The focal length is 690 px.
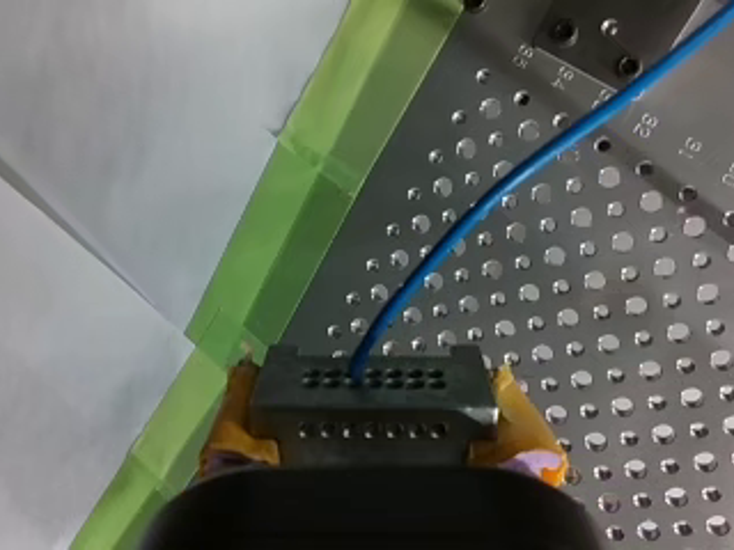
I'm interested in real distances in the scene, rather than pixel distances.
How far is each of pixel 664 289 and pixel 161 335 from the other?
0.850ft

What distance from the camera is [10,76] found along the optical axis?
1.362 ft

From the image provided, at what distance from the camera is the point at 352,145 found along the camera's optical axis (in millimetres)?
335

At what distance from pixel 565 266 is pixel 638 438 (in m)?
0.08

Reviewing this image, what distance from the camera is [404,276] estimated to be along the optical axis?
0.33 m

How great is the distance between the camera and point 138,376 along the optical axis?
395mm

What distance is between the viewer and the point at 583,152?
11.78 inches

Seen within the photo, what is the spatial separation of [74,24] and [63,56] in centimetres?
1.9

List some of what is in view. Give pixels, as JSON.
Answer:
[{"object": "grey connector", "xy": [368, 397]}, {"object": "blue cable", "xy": [514, 182]}]

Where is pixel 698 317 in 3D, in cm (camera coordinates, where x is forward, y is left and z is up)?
(29.0, -13.8, -1.8)

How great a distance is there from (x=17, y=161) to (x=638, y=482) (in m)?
0.39

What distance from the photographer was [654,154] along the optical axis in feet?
0.95

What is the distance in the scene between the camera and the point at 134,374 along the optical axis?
396 millimetres

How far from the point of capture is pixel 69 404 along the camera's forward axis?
1.375ft

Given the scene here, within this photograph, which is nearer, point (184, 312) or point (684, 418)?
point (684, 418)

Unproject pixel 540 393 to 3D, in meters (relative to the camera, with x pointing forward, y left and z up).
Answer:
(0.315, -0.079, -0.054)

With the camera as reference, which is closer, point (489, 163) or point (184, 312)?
point (489, 163)

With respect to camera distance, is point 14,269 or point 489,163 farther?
point 14,269
